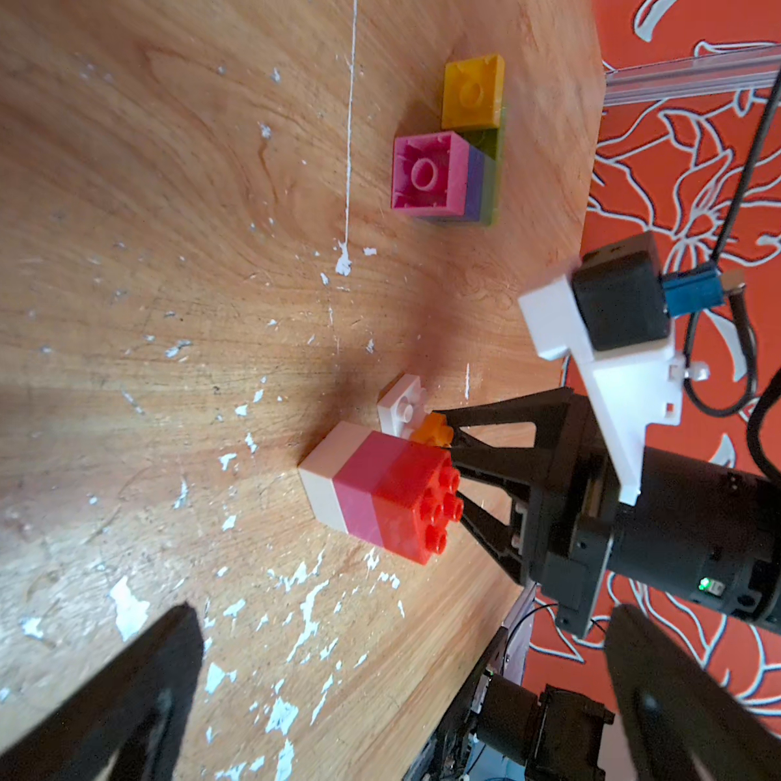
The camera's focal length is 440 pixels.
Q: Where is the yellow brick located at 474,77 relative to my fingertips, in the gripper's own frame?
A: Right: 4.0 centimeters, up: 11.7 centimeters, forward: 21.8 centimeters.
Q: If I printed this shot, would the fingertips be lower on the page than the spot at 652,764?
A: No.
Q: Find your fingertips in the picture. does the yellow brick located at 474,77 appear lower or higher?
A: Higher.
